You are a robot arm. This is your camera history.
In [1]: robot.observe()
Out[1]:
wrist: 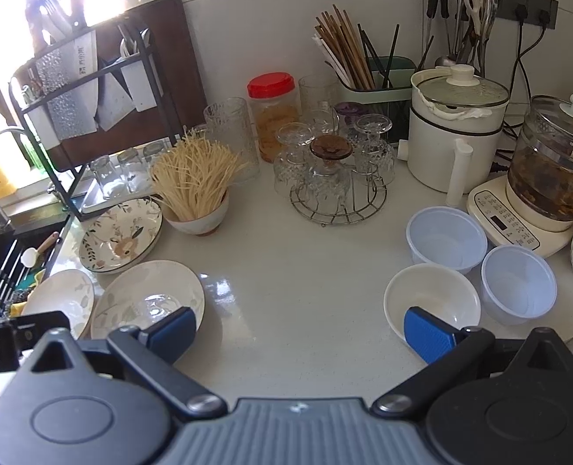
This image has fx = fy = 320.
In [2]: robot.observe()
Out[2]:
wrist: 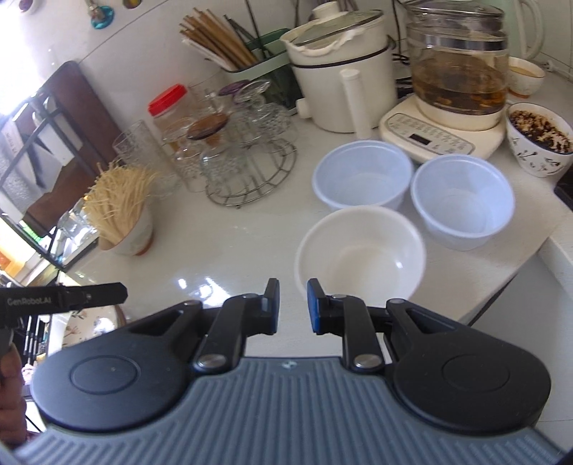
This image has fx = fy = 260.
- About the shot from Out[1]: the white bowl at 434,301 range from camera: 39.1 centimeters
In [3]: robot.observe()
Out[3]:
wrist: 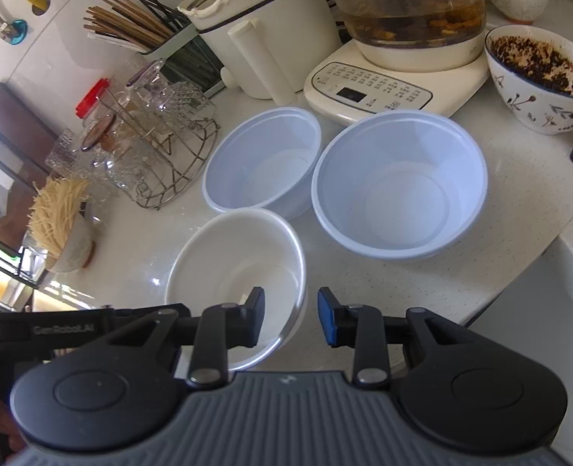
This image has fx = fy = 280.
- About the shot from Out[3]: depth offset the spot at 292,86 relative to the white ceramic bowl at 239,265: 9.8 centimeters
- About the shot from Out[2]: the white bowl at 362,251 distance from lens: 28.7 centimeters
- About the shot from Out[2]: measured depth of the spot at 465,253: 24.1 centimeters
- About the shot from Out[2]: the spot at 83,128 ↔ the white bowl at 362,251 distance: 59.6 centimeters
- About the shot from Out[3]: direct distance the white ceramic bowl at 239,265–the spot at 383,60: 22.9 centimeters
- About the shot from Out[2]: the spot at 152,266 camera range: 39.2 centimeters
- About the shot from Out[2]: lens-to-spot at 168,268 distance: 37.5 centimeters
